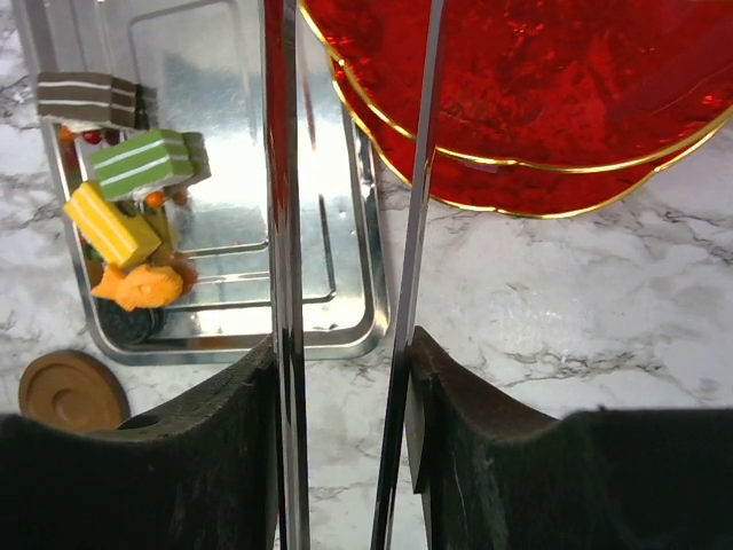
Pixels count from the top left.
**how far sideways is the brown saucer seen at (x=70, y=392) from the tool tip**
26.0 cm to the left

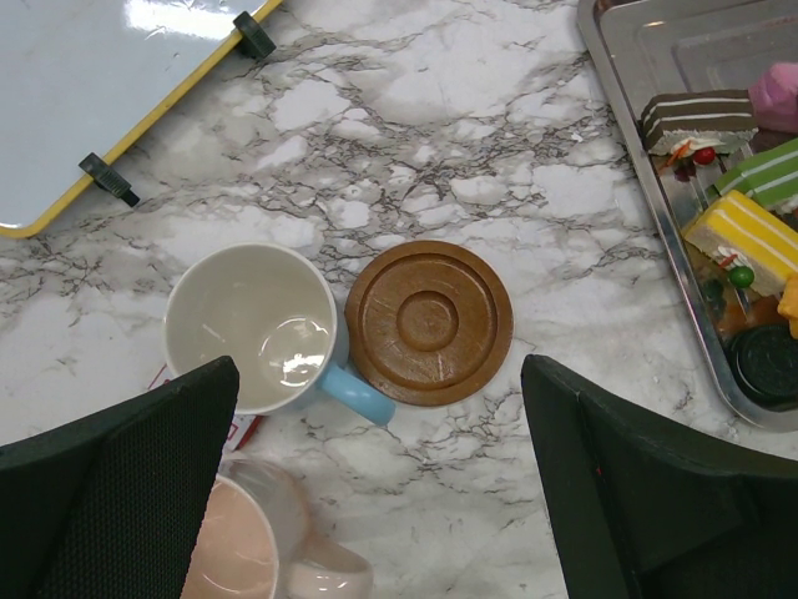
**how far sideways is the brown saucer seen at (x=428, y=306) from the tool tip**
2.5 cm to the right

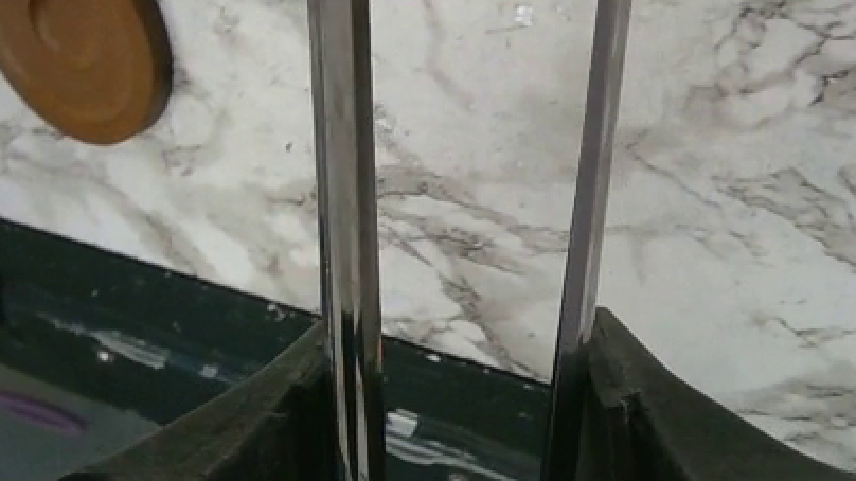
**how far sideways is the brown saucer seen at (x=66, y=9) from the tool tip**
18.6 cm to the left

